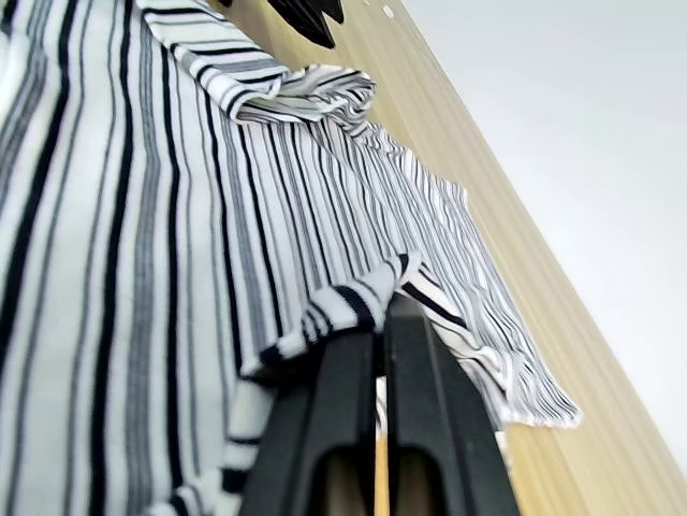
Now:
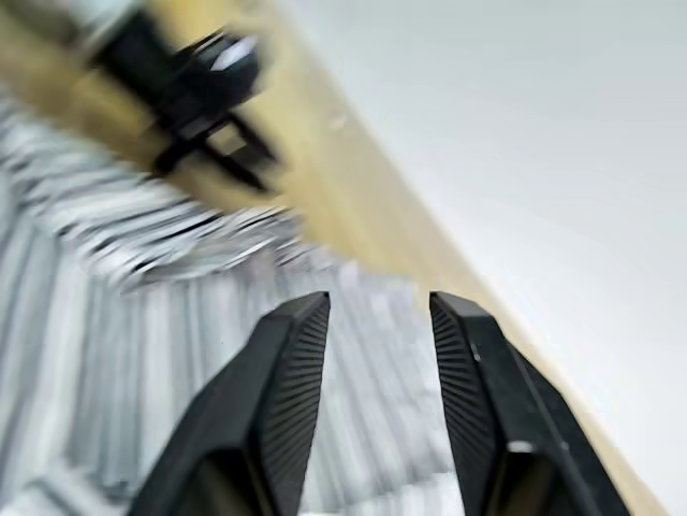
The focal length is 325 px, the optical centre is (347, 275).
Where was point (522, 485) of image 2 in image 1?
on the gripper
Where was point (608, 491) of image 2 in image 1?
on the gripper
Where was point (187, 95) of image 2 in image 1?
out of view
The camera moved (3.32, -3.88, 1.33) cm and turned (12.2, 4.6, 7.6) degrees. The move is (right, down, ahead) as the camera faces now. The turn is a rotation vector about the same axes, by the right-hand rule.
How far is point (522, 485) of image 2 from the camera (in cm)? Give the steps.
In image 1: it moves with the camera, so can't triangulate
Estimated depth ≈ 5.4 cm
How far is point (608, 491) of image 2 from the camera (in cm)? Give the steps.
In image 1: it moves with the camera, so can't triangulate
Estimated depth ≈ 4.5 cm
